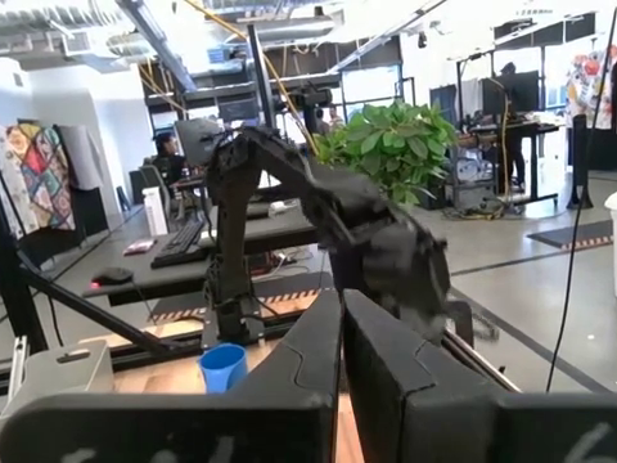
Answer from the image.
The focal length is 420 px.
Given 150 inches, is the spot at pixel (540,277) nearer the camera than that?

Yes

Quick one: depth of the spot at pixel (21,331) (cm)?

73.8

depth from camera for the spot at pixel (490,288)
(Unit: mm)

2907

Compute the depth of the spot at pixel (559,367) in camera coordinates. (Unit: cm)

197.2

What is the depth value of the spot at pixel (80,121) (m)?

5.472

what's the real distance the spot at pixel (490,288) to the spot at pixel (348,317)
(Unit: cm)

311.4

